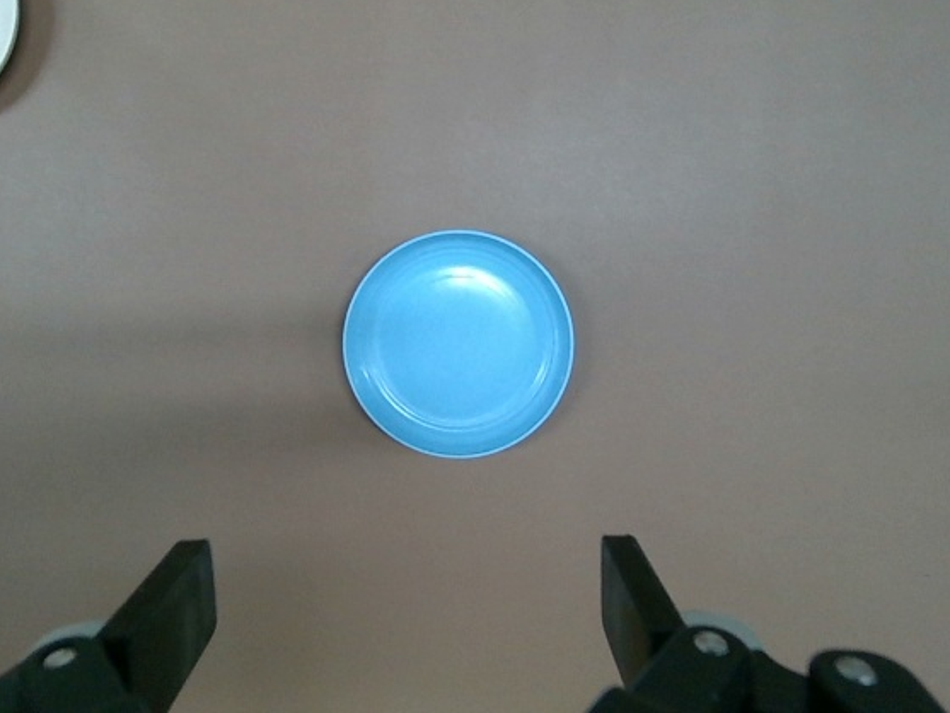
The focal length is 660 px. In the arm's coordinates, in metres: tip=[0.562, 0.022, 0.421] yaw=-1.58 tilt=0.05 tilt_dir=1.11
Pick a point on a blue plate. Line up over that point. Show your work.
Blue plate: at (459, 345)
Where the gripper would land: (455, 328)
Error right in the image ≈ 0.004 m
Error up in the image ≈ -0.015 m
Image right, in the arm's axes = (cos(yaw), sin(yaw)) = (cos(-1.58), sin(-1.58)) = (-0.009, -1.000)
Image up, in the arm's axes = (-sin(yaw), cos(yaw)) = (1.000, -0.009)
Move = error right × image right + error up × image up = 0.004 × (-0.009, -1.000) + (-0.015) × (1.000, -0.009) = (-0.015, -0.004) m
New position = tip + move = (0.562, 0.022) + (-0.015, -0.004) = (0.547, 0.018) m
Distance to move = √((-0.015)² + (-0.004)²) = 0.016 m
Already lined up (within 0.02 m)? 0.016 < 0.02, so yes
